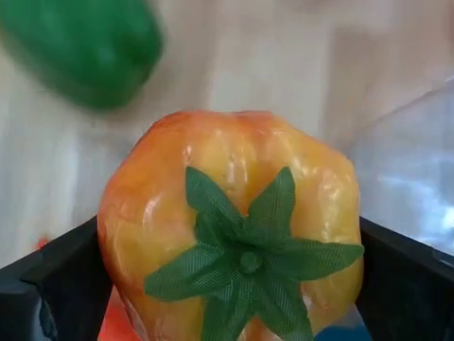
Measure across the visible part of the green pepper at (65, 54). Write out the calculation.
Real size ≈ 7.8 cm
Edges: (11, 54), (160, 54)
Apparent size = 160 - 11 = 149 px
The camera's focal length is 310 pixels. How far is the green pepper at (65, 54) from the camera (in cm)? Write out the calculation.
Distance = focal length × real size / apparent size = 310 × 7.8 / 149 = 16.2 cm
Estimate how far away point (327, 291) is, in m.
0.073
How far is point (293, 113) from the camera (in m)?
0.228
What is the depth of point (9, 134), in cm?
20.3
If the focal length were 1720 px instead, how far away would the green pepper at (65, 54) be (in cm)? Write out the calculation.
Distance = focal length × real size / apparent size = 1720 × 7.8 / 149 = 90.0 cm
